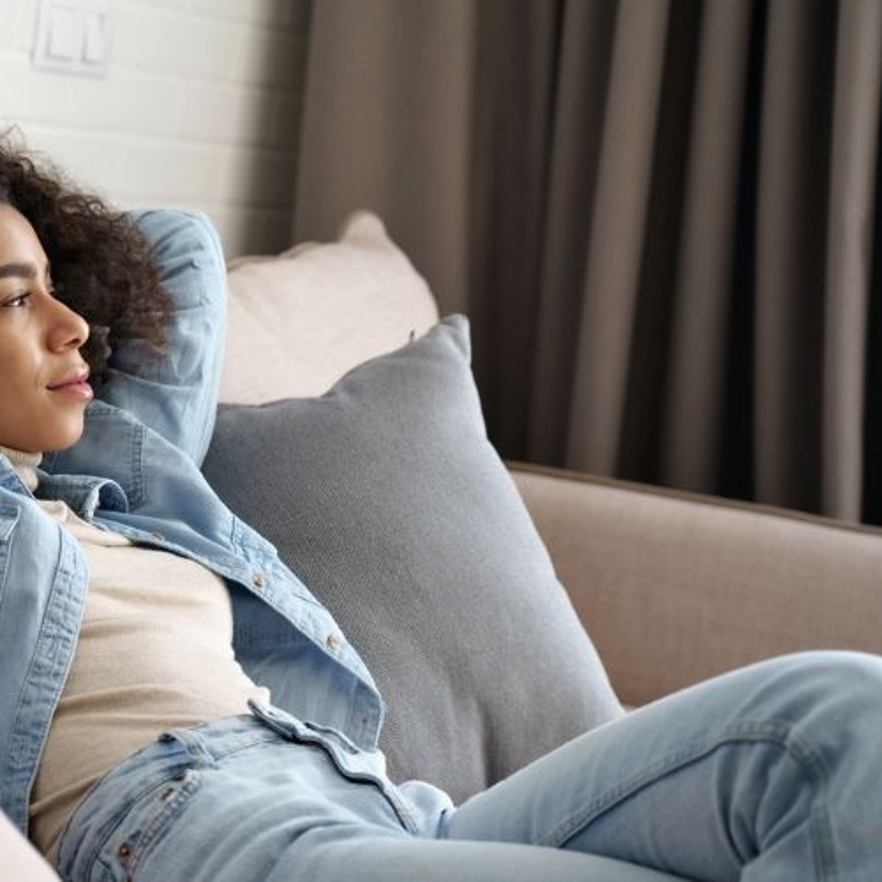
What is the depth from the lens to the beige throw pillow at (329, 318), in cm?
218.0
